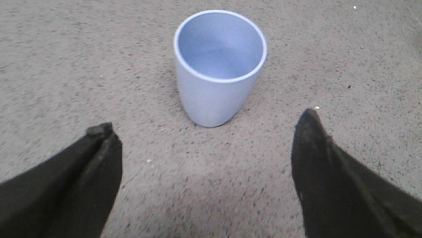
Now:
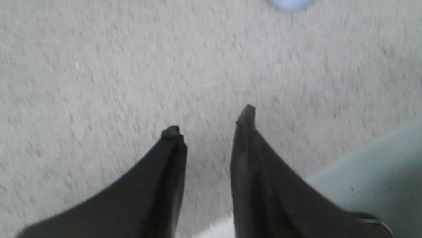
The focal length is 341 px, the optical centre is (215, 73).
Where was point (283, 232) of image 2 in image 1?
on the gripper
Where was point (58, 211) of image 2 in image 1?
out of view
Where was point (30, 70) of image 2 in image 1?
hidden
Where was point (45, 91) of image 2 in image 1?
hidden
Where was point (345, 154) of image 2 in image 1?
out of view
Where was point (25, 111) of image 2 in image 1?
hidden
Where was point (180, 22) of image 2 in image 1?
[262, 139]
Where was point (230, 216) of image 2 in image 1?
out of view
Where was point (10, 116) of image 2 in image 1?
hidden
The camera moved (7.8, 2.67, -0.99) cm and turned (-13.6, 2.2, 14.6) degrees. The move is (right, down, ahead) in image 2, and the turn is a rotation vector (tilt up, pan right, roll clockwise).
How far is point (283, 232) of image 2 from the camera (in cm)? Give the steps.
In image 1: it moves with the camera, so can't triangulate
Depth ≈ 7.1 cm
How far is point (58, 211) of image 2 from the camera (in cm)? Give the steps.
In image 1: out of view, so can't triangulate
Depth ≈ 29.7 cm
